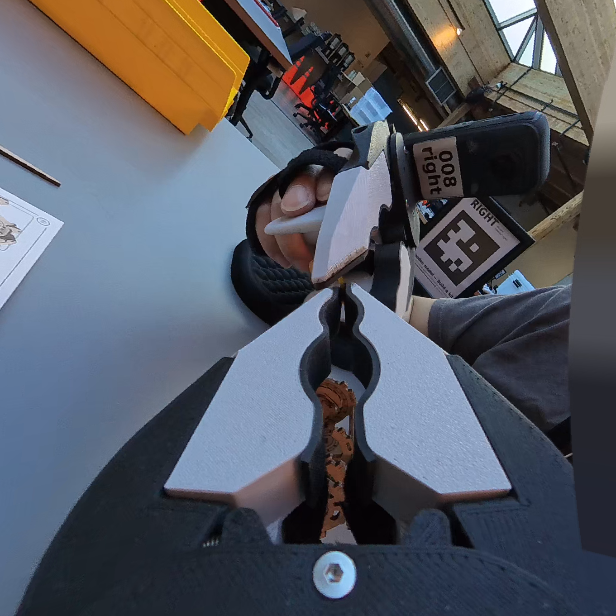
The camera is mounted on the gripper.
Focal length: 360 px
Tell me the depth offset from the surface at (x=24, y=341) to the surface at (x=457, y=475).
-130 mm.
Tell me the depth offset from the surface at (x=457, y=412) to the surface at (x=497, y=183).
143 mm.
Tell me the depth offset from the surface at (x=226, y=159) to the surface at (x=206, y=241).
-185 mm.
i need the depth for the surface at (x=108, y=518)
64 mm.
